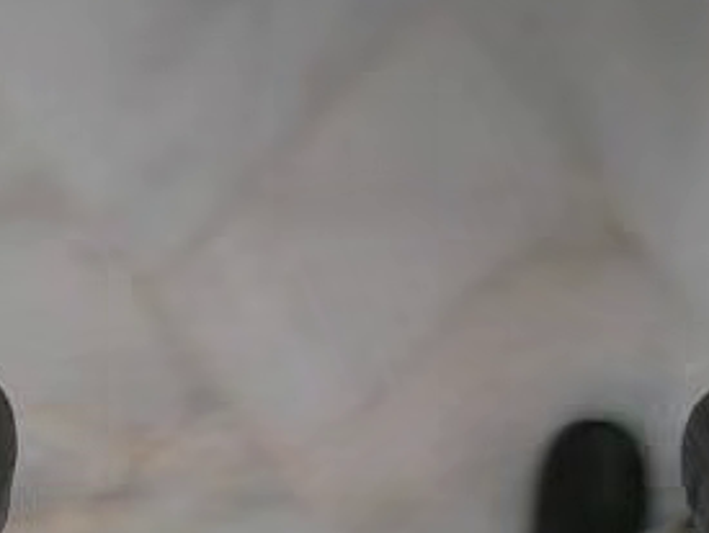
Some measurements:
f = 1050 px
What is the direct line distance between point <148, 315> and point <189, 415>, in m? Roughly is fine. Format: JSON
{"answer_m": 0.06}
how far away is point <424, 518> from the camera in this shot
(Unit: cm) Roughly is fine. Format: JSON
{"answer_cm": 55}
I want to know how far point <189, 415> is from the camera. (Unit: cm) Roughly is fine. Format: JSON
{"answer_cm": 56}
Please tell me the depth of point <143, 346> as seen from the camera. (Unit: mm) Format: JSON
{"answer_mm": 564}
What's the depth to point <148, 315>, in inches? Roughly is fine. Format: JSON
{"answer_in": 22}
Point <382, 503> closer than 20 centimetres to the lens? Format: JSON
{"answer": false}
